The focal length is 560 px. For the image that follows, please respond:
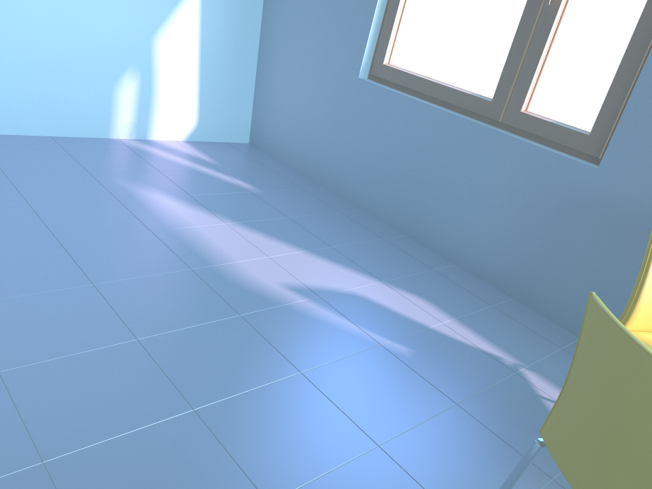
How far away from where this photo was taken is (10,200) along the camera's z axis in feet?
7.95

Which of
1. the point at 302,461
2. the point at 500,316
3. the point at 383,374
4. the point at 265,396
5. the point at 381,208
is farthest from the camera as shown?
the point at 381,208

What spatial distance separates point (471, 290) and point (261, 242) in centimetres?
103

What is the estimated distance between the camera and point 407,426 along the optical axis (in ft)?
5.57

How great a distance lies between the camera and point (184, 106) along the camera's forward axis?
3.70 metres

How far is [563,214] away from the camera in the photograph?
8.22 feet

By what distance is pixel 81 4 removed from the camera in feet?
10.1

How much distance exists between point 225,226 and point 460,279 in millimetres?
1177

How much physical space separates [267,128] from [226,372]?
2545mm

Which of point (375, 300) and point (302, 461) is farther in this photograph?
point (375, 300)

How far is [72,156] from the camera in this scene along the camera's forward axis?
306 centimetres

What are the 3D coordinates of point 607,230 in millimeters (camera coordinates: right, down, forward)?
(1185, -60, 2374)

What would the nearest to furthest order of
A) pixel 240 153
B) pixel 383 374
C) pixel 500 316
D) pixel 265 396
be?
pixel 265 396 → pixel 383 374 → pixel 500 316 → pixel 240 153

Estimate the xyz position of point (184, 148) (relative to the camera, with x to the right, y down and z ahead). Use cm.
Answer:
(-92, -62, 365)

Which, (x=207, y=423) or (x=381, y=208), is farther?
(x=381, y=208)

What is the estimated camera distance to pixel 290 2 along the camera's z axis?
364 cm

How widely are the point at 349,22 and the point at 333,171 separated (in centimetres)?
88

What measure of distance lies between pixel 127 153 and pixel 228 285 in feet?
5.03

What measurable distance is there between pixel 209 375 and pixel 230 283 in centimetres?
58

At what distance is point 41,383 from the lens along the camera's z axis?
4.94 ft

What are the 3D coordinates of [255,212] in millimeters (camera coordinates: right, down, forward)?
(-367, -165, 2948)

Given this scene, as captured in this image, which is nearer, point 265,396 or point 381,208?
point 265,396

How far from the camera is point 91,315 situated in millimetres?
1824
